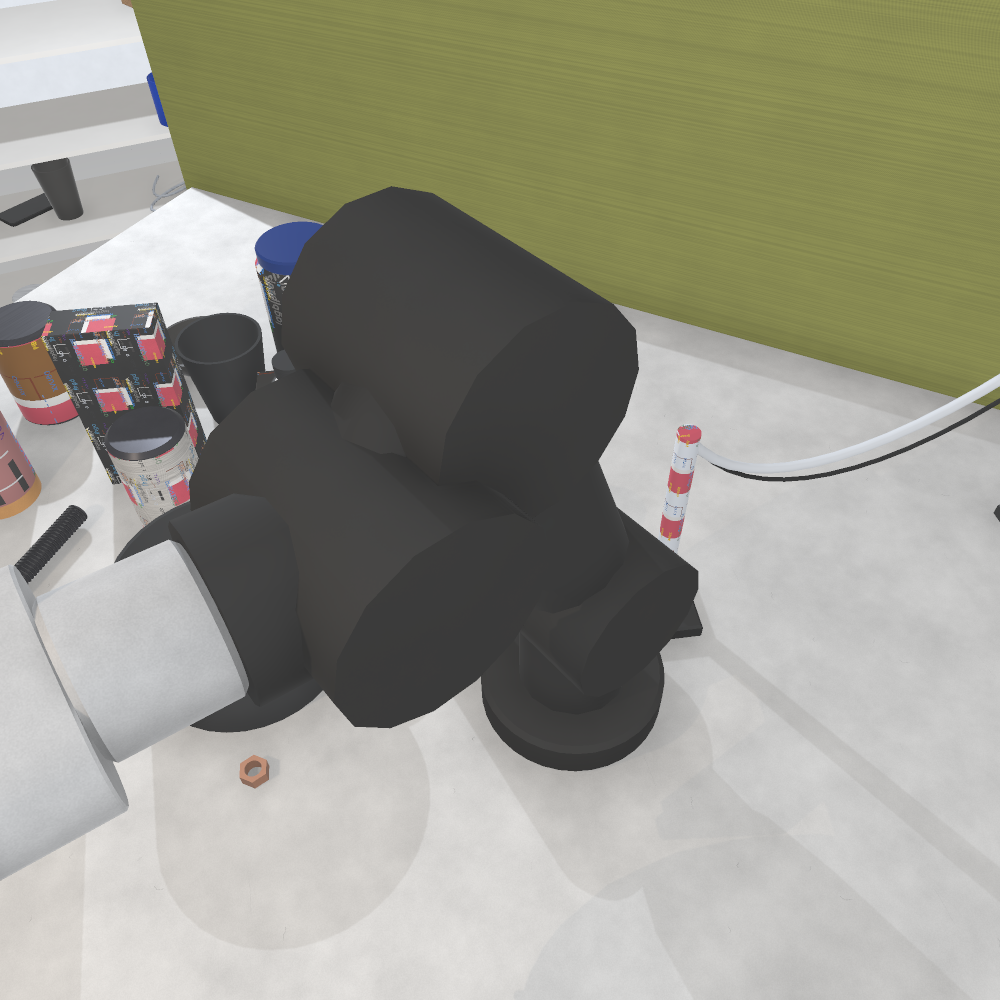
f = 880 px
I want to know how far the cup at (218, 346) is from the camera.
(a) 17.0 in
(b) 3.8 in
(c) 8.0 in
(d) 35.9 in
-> d
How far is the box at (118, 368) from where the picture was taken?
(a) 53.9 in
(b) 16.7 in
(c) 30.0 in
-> c
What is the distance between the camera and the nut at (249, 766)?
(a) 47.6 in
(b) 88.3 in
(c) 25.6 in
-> c
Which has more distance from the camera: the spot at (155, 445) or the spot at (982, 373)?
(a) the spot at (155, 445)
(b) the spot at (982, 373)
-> b
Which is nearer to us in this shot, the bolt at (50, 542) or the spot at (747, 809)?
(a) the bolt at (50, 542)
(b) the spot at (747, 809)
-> b
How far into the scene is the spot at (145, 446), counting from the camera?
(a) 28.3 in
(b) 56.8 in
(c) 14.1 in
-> a
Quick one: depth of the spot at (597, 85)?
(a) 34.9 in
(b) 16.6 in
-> a
